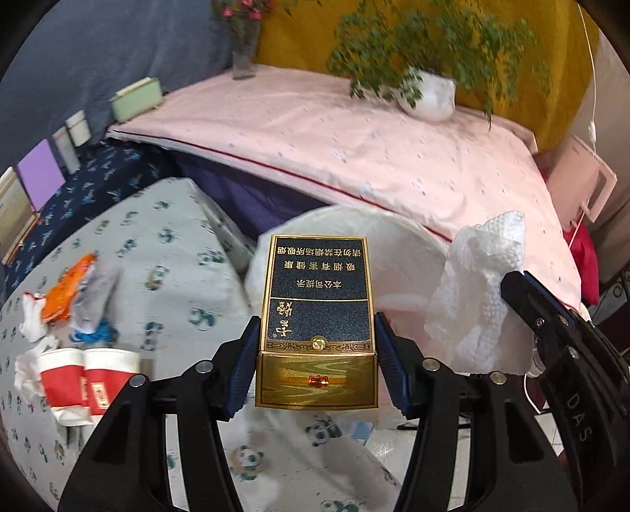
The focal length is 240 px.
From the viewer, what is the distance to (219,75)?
85.0 cm

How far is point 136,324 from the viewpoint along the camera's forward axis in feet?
0.70

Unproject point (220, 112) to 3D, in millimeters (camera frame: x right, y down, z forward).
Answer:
(-245, -367, 508)

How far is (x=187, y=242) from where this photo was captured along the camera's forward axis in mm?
288

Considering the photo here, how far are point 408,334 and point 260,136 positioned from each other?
0.42 m

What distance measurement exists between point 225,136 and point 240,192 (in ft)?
1.00

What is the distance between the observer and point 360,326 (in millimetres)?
112

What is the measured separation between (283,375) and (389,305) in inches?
13.46

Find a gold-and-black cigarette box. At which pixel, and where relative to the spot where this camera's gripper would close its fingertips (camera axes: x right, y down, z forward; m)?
(317, 323), offset (0.001, -0.002, -0.018)

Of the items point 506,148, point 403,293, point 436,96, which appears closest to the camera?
point 403,293

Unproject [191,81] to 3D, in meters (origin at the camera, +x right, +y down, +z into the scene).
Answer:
(-0.564, -0.788, 0.776)

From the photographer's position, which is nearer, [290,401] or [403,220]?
[290,401]

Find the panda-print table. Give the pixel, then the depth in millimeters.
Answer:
(169, 252), 277 millimeters

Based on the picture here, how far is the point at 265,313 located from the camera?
11.5 centimetres

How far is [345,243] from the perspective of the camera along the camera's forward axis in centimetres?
13.5

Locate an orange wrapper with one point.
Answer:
(69, 290)

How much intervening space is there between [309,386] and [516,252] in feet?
0.45

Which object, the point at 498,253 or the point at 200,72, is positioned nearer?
the point at 498,253

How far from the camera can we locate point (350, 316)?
114 millimetres

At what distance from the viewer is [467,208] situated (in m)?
0.30
